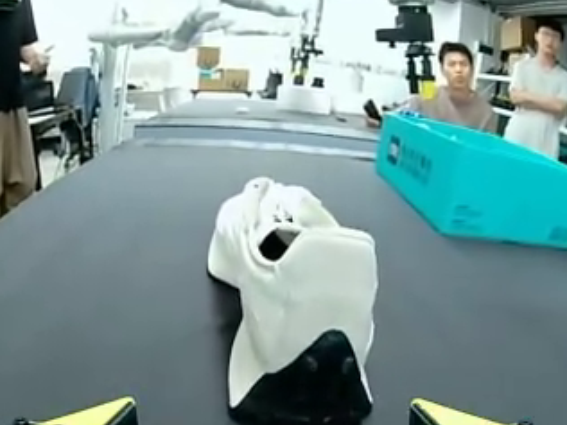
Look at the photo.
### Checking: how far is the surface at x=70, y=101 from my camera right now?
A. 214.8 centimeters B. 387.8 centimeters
A

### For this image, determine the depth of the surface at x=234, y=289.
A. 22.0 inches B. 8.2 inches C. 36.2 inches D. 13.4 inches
D

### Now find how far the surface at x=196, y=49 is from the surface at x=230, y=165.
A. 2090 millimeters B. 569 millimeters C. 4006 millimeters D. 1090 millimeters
C

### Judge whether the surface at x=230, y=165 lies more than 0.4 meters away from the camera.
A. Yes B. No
A

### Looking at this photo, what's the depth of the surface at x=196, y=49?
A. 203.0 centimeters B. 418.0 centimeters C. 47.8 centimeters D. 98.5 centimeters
B

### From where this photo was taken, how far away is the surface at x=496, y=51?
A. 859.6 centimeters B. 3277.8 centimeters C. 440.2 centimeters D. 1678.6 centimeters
C

